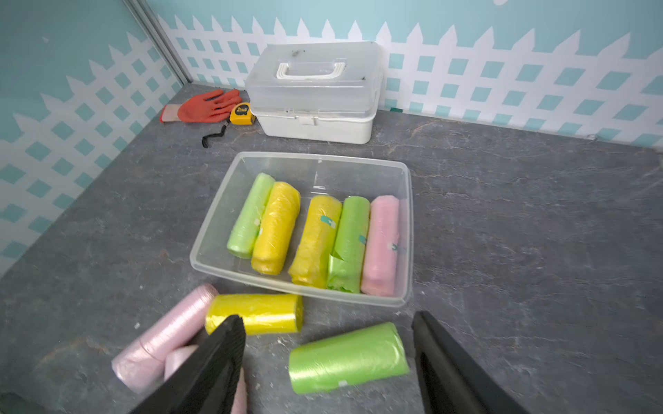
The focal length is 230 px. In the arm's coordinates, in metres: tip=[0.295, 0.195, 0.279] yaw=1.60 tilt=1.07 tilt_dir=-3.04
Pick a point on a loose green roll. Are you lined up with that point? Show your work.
Loose green roll: at (348, 358)
Where the gripper would land if lowered vertically: (350, 358)
Offset right in the image ~ -0.002 m
Offset up in the image ~ 0.000 m
Image right, in the arm's axes = (cos(yaw), sin(yaw)) = (cos(1.60), sin(1.60)) = (-0.029, 1.000)
Image up, in the arm's axes = (-sin(yaw), cos(yaw)) = (-1.000, -0.029)
Move = offset right * image right + offset up * image up = -0.002 * (-0.029, 1.000) + 0.000 * (-1.000, -0.029) = (0.000, -0.002) m
Goal = tip + move = (0.295, 0.195) + (0.000, -0.002) = (0.295, 0.193) m
Length of the move = sqrt(0.000**2 + (-0.002)**2) = 0.002 m
Lined up (within 0.02 m)? 0.002 < 0.02, so yes
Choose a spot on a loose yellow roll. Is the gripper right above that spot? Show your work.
Loose yellow roll: at (257, 314)
Where the gripper would land if lowered vertically: (350, 358)
Offset right in the image ~ -0.124 m
Offset up in the image ~ 0.047 m
Image right, in the arm's axes = (cos(yaw), sin(yaw)) = (cos(1.60), sin(1.60)) = (-0.029, 1.000)
Image up, in the arm's axes = (-sin(yaw), cos(yaw)) = (-1.000, -0.029)
Move = offset right * image right + offset up * image up = -0.124 * (-0.029, 1.000) + 0.047 * (-1.000, -0.029) = (-0.043, -0.125) m
Goal = tip + move = (0.295, 0.195) + (-0.043, -0.125) = (0.252, 0.070) m
Length of the move = sqrt((-0.043)**2 + (-0.125)**2) = 0.132 m
Lined up (within 0.02 m)? 0.132 >= 0.02, so no
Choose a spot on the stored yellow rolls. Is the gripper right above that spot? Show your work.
Stored yellow rolls: at (276, 229)
Where the gripper would land if lowered vertically: (350, 358)
Offset right in the image ~ -0.111 m
Offset up in the image ~ 0.164 m
Image right, in the arm's axes = (cos(yaw), sin(yaw)) = (cos(1.60), sin(1.60)) = (-0.029, 1.000)
Image up, in the arm's axes = (-sin(yaw), cos(yaw)) = (-1.000, -0.029)
Move = offset right * image right + offset up * image up = -0.111 * (-0.029, 1.000) + 0.164 * (-1.000, -0.029) = (-0.161, -0.116) m
Goal = tip + move = (0.295, 0.195) + (-0.161, -0.116) = (0.134, 0.079) m
Length of the move = sqrt((-0.161)**2 + (-0.116)**2) = 0.198 m
Lined up (within 0.02 m)? 0.198 >= 0.02, so no
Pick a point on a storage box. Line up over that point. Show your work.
Storage box: at (317, 158)
Where the gripper would land if lowered vertically: (350, 358)
Offset right in the image ~ -0.041 m
Offset up in the image ~ 0.265 m
Image right, in the arm's axes = (cos(yaw), sin(yaw)) = (cos(1.60), sin(1.60)) = (-0.029, 1.000)
Image up, in the arm's axes = (-sin(yaw), cos(yaw)) = (-1.000, -0.029)
Move = offset right * image right + offset up * image up = -0.041 * (-0.029, 1.000) + 0.265 * (-1.000, -0.029) = (-0.264, -0.049) m
Goal = tip + move = (0.295, 0.195) + (-0.264, -0.049) = (0.031, 0.146) m
Length of the move = sqrt((-0.264)**2 + (-0.049)**2) = 0.269 m
Lined up before moving (within 0.02 m)? 0.269 >= 0.02, so no
